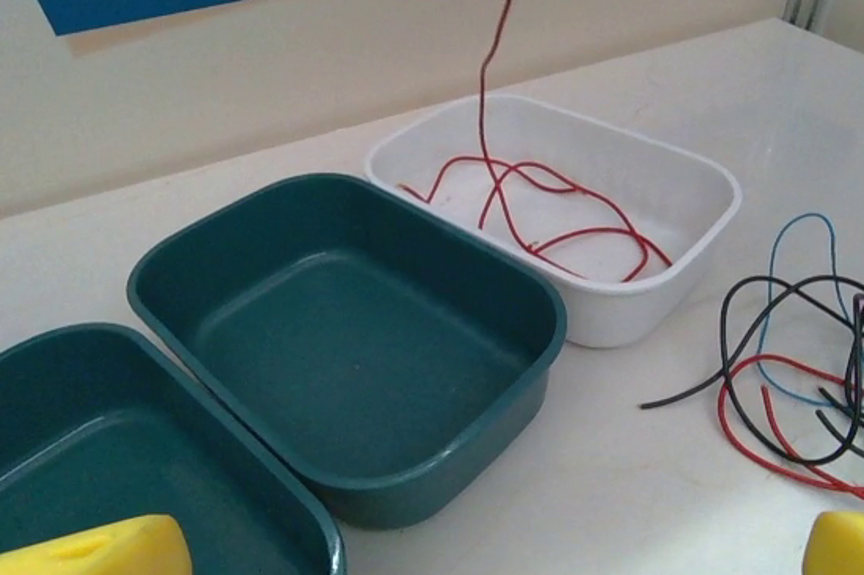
Q1. If the white plastic tray @ <677, 195> were shoved to the right across the picture, would it head toward the edge or the middle?
A1. The edge

Q2. Would panning the wrist camera slightly left bring the white plastic tray @ <677, 195> nearer the image centre?
A2. No

